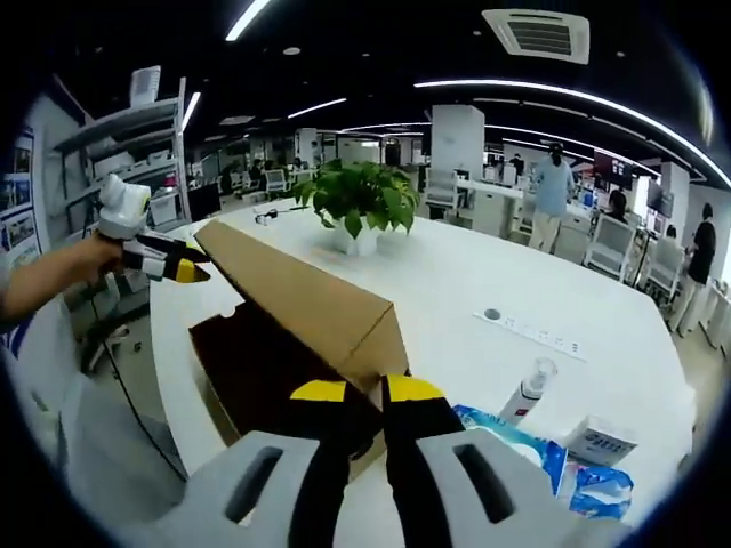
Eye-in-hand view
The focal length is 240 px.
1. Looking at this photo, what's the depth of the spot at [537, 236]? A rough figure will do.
approx. 86 in
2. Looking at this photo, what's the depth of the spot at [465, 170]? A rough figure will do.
approx. 188 in
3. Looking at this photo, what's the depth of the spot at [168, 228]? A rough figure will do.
approx. 60 in
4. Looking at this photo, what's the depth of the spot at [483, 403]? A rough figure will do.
approx. 11 in
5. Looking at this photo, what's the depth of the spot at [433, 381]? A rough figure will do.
approx. 13 in
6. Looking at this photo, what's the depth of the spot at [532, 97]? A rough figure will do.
approx. 111 in
